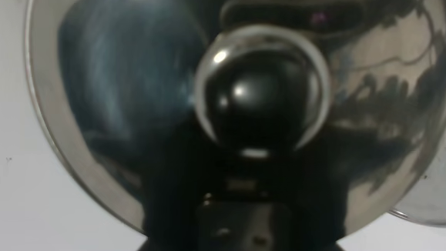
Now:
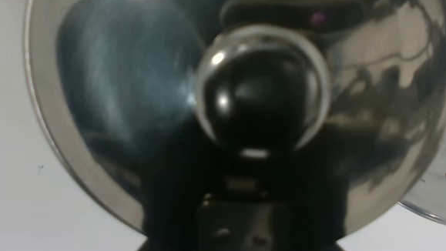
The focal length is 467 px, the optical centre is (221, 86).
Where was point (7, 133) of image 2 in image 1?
out of view
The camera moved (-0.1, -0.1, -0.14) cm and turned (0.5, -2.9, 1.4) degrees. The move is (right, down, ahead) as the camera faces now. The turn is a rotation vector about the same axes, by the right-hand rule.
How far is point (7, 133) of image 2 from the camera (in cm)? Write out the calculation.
Match in image 1: out of view, so can't triangulate
Estimated depth ≈ 46.7 cm
